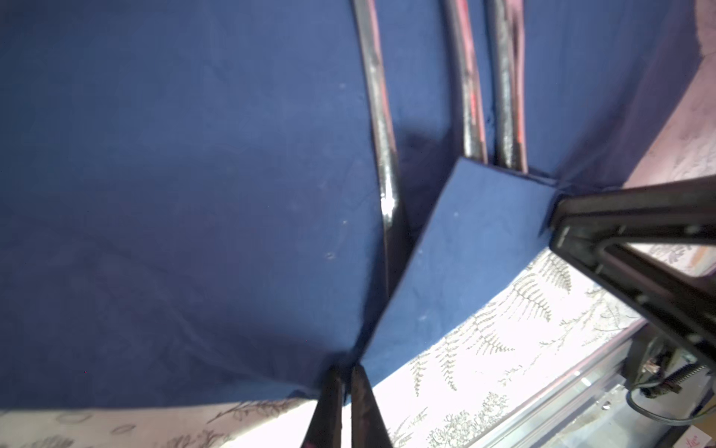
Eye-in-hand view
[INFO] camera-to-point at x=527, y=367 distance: 162 millimeters
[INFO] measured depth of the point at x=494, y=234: 96 millimeters
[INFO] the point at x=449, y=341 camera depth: 119 millimeters
